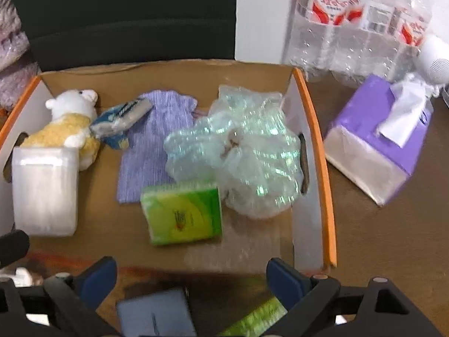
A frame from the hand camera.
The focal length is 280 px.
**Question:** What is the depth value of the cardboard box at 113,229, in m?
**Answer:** 0.269 m

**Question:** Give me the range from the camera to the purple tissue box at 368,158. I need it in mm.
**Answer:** 237 mm

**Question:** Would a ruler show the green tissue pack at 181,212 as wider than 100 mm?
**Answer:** no

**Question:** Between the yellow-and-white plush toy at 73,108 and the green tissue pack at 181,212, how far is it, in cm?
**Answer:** 18.6 cm

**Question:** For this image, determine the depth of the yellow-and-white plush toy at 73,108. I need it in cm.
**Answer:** 29.4 cm

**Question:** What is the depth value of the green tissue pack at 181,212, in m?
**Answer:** 0.235 m

